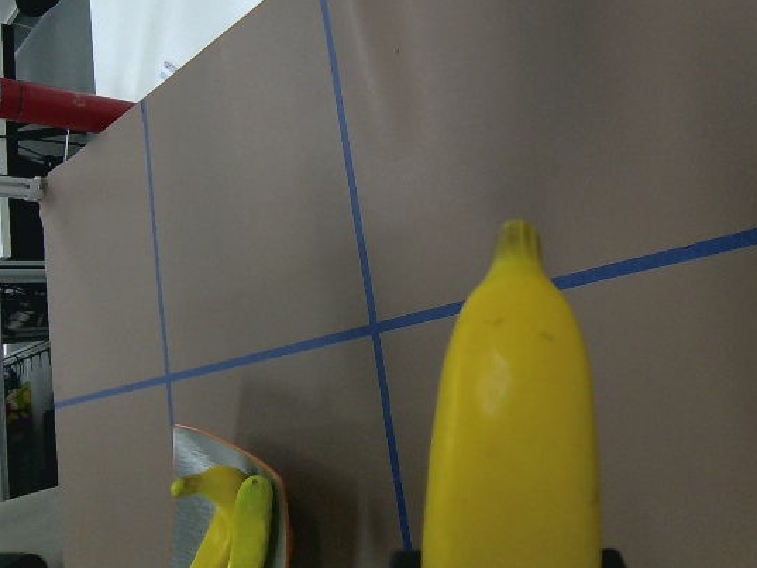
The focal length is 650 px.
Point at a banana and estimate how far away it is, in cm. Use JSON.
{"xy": [512, 486], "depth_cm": 12.2}
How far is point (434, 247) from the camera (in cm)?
57.4
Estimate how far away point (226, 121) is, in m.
0.797
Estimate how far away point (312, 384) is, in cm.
67.5
